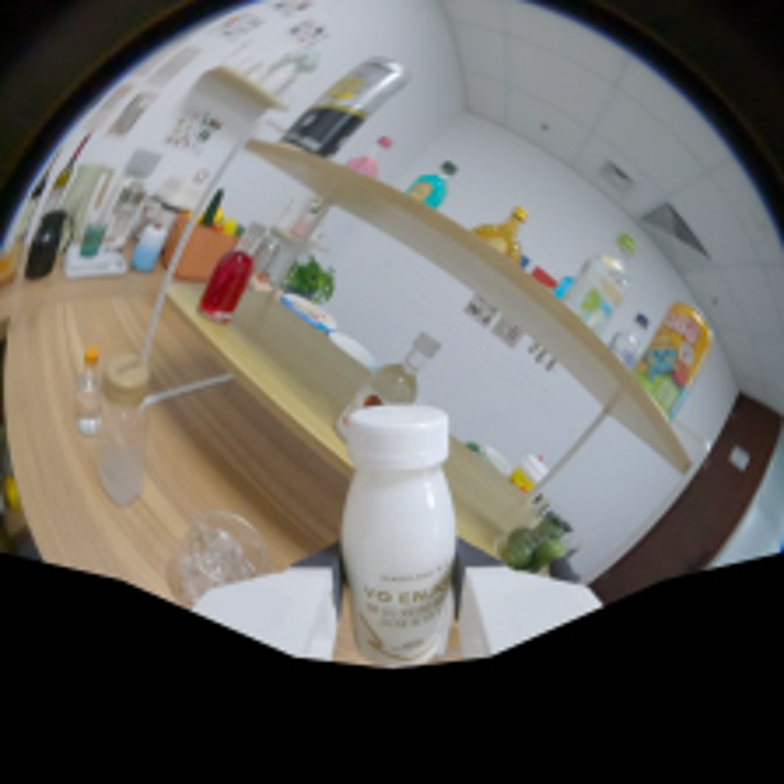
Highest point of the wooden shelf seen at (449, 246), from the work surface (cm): 32.6
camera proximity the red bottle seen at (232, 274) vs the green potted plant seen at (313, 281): red bottle
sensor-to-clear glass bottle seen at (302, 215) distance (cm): 129.4
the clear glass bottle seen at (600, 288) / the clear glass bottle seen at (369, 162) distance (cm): 28.9
